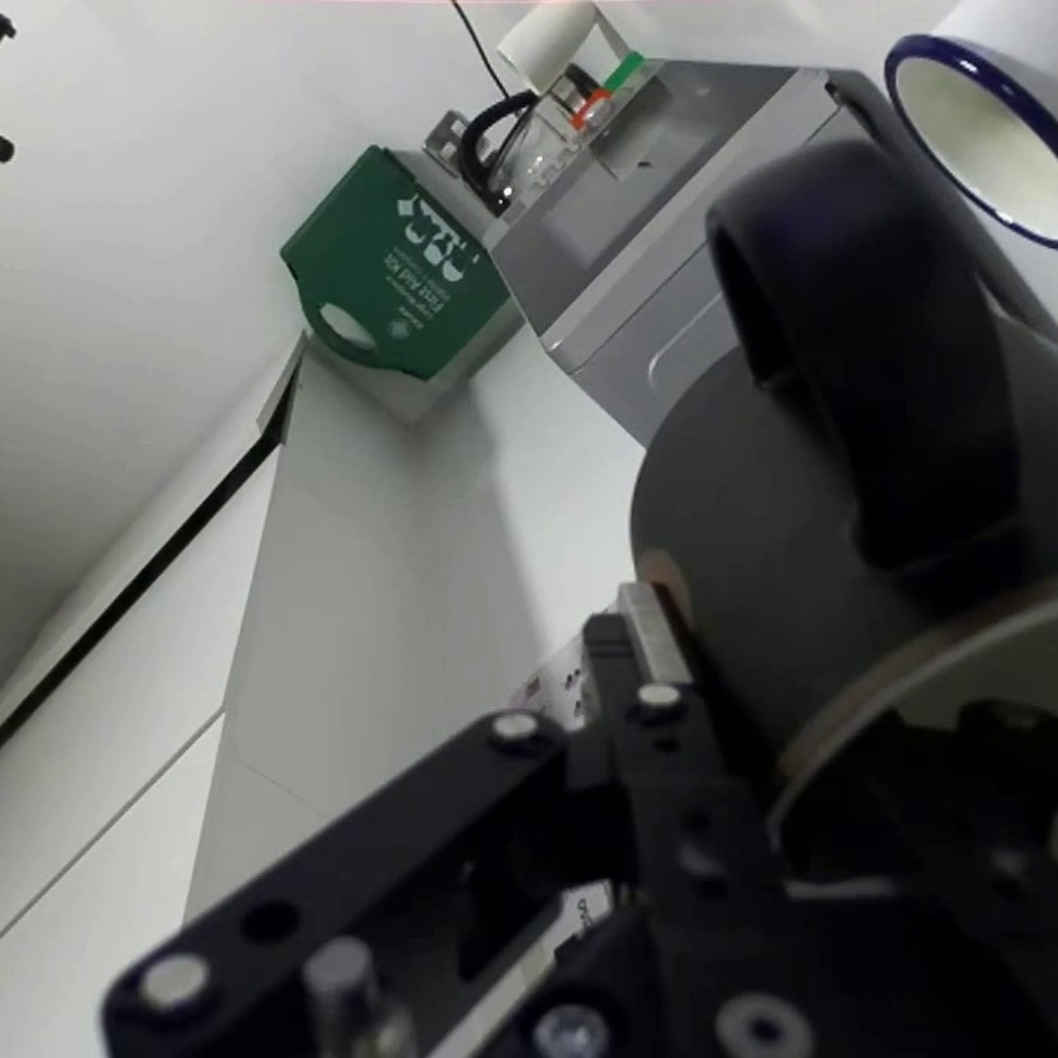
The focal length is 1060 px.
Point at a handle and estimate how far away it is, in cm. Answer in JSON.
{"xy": [839, 254], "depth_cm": 11.3}
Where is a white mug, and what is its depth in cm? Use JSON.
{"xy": [1055, 90], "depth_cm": 29.3}
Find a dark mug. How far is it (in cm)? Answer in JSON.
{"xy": [938, 534], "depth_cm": 11.8}
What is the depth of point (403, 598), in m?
1.11
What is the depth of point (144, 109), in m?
1.35
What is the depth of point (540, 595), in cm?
101.5
